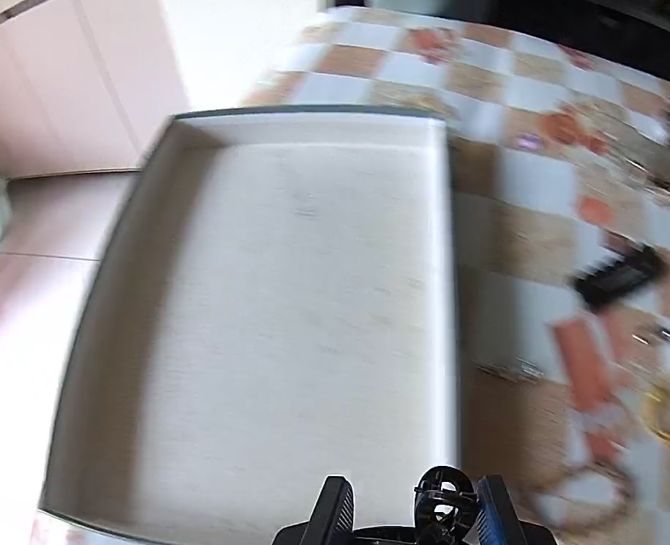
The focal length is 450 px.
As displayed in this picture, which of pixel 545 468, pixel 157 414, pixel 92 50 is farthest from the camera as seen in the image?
pixel 92 50

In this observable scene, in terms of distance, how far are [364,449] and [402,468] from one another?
0.021m

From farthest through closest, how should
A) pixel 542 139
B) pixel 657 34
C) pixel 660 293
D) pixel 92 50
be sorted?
pixel 92 50
pixel 657 34
pixel 542 139
pixel 660 293

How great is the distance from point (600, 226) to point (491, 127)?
12.6 cm

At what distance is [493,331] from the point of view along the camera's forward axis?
0.803 feet

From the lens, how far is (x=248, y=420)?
0.223 m

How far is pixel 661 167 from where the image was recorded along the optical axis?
30.5 centimetres

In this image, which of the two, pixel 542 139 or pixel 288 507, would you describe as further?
pixel 542 139

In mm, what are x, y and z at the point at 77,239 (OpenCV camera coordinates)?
(-716, -128, 1114)

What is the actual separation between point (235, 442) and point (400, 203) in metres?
0.181

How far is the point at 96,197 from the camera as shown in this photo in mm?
1187

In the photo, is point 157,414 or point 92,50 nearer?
point 157,414

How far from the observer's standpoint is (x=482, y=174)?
0.318 m

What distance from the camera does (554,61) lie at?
42.7 cm

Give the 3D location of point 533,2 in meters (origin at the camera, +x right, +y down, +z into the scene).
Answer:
(0.362, -0.582, 0.747)

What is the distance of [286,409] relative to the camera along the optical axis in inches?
8.84

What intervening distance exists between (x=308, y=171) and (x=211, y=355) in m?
0.148

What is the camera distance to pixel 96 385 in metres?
0.237

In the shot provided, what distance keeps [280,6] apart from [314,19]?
0.078 m

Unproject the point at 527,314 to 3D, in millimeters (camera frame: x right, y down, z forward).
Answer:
(113, 22, 249)

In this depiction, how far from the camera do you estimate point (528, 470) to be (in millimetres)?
197

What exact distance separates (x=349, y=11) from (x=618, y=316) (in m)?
0.477

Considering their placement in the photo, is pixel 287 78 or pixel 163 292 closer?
pixel 163 292
